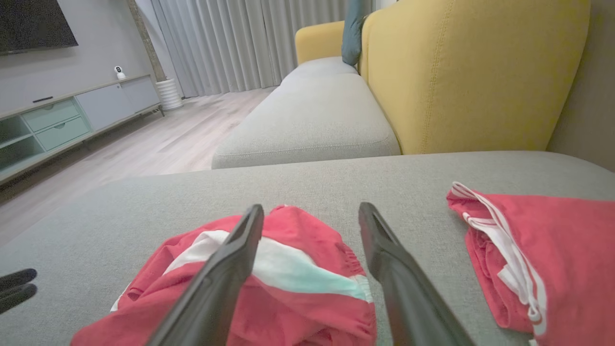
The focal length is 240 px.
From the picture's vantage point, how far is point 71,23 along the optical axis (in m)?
2.15

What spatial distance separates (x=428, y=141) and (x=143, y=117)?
365.8 centimetres

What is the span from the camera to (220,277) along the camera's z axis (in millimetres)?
72

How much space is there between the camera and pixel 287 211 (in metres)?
0.19

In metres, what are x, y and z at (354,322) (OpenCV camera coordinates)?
(0.032, 0.089, 0.161)

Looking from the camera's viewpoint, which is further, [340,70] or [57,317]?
[340,70]

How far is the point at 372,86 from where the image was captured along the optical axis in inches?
46.55

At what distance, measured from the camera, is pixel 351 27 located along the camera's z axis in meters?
1.58

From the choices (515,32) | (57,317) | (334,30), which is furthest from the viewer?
(334,30)

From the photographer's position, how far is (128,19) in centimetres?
279.9

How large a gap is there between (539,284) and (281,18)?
12.779 feet

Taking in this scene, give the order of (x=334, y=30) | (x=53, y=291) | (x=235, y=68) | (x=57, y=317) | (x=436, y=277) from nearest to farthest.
1. (x=436, y=277)
2. (x=57, y=317)
3. (x=53, y=291)
4. (x=334, y=30)
5. (x=235, y=68)

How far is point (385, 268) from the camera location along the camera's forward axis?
78 millimetres

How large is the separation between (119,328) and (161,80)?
378.8 cm

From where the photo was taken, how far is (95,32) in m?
2.39

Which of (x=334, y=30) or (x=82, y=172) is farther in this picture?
(x=334, y=30)

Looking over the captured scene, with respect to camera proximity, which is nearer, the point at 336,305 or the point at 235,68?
the point at 336,305

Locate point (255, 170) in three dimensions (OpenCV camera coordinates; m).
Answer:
(-0.108, -0.045, 0.492)

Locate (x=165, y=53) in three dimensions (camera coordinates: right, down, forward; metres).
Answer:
(-2.113, -2.062, 3.424)

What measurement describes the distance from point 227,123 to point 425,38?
2.04 metres

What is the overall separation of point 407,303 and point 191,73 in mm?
4480

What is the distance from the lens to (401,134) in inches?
25.87

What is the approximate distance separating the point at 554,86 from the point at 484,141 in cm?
15.7
